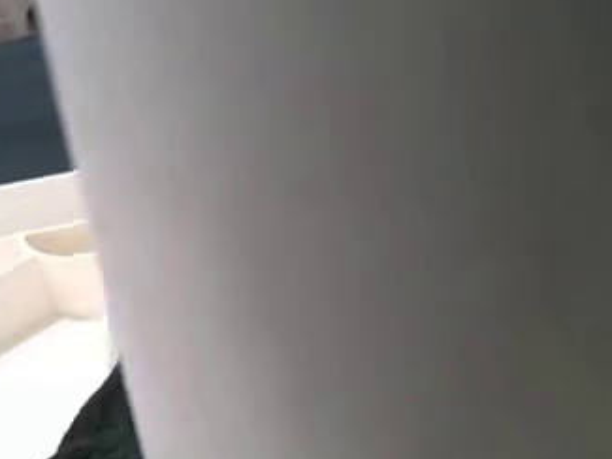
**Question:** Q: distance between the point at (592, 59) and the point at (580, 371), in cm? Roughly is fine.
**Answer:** 2 cm

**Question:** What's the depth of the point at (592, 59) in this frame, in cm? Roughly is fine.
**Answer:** 4 cm

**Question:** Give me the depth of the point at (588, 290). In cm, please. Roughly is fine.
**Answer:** 5 cm

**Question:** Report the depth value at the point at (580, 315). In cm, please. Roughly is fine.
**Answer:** 5 cm

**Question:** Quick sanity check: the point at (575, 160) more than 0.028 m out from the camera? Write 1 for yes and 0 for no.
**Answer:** 1

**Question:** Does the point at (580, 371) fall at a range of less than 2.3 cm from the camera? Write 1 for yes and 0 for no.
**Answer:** 0

